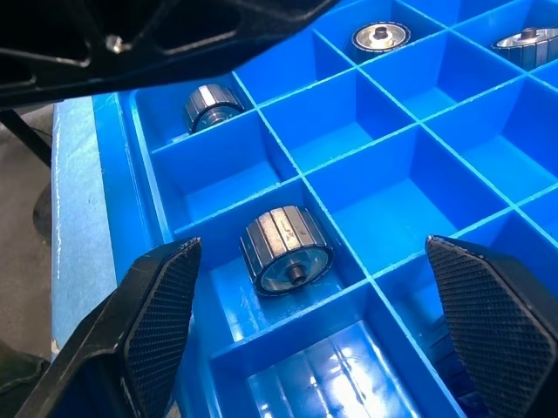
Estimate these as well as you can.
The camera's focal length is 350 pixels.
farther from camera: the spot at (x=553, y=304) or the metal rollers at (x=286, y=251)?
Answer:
the metal rollers at (x=286, y=251)
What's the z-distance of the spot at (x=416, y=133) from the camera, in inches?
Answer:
approximately 5.9in
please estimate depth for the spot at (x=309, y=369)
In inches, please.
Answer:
approximately 5.1in
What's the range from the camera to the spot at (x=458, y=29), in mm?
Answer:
approximately 183mm
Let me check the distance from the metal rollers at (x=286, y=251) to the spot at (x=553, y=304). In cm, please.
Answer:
approximately 7.7cm
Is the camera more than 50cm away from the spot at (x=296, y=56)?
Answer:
nope
